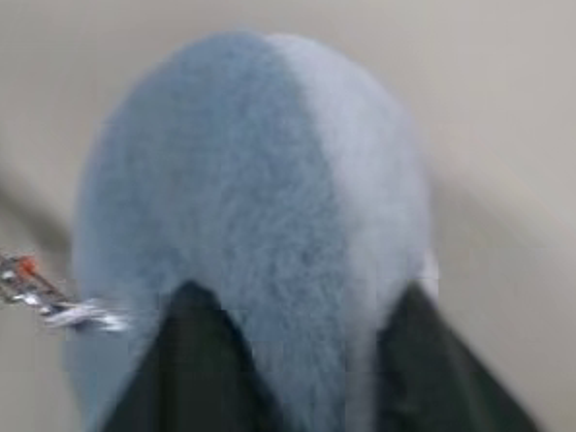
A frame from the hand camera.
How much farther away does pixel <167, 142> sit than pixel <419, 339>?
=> 2.0 centimeters
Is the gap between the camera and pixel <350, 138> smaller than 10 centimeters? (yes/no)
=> Yes
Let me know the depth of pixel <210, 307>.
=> 8.0 centimeters
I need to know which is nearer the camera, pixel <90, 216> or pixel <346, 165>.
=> Pixel <346, 165>
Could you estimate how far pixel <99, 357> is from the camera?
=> 10.1 centimeters
